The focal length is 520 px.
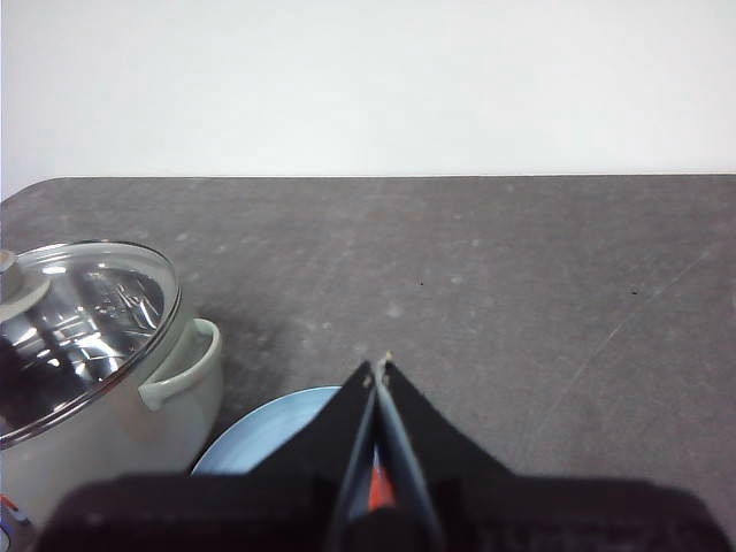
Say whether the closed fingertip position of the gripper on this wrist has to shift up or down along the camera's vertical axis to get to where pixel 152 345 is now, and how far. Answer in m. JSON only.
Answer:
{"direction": "down", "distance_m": 0.022}

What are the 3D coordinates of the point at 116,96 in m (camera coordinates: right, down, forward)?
(-0.429, -0.295, 0.859)

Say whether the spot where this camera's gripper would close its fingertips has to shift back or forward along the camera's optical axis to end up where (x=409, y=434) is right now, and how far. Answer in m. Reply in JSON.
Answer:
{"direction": "back", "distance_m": 0.043}

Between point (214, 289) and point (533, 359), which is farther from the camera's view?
point (214, 289)

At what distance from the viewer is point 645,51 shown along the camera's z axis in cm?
66.0

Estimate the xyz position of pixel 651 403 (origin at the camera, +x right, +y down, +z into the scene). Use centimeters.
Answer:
(22.6, 10.6, 43.0)

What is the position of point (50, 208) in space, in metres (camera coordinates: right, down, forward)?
(-0.545, -0.110, 0.868)

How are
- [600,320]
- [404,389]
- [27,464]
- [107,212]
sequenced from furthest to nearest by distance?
[107,212] > [600,320] > [27,464] > [404,389]

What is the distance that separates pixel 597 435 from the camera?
41.2cm

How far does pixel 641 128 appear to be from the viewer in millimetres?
718

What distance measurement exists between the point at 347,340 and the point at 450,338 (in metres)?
0.104

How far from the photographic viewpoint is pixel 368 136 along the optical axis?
0.809 meters

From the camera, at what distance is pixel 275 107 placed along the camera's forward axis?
0.813 m

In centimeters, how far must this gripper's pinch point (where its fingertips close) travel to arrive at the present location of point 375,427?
2.1

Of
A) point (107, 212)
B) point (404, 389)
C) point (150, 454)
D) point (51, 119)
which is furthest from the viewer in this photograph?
point (51, 119)

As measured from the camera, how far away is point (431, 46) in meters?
0.713

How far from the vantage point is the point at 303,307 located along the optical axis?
0.585 meters

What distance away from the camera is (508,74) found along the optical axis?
71.2 centimetres

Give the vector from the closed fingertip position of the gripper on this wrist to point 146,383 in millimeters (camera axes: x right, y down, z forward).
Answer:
(-152, 46, 209)

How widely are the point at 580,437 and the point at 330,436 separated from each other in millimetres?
378

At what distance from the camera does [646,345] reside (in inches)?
18.95

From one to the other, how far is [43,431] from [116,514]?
1.004 ft

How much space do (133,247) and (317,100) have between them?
435 millimetres

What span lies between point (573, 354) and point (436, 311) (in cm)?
14.3

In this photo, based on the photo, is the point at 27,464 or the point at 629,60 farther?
the point at 629,60

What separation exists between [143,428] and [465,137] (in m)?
0.602

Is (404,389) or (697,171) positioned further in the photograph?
(697,171)
